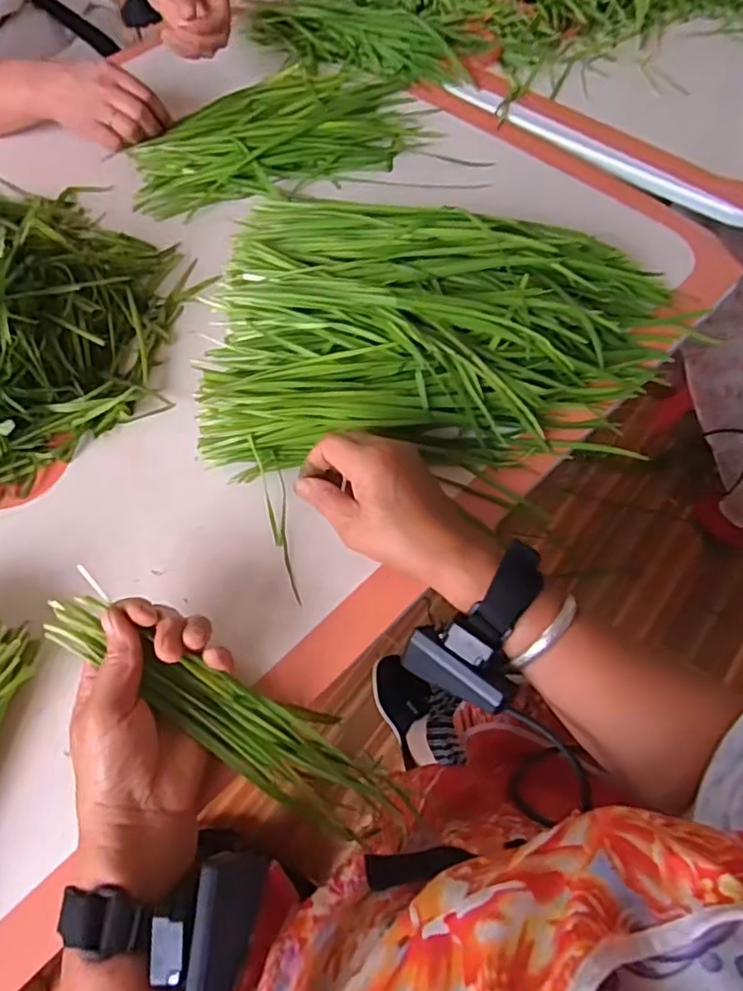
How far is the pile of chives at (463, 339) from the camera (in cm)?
49.3
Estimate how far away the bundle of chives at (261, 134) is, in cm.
66.9
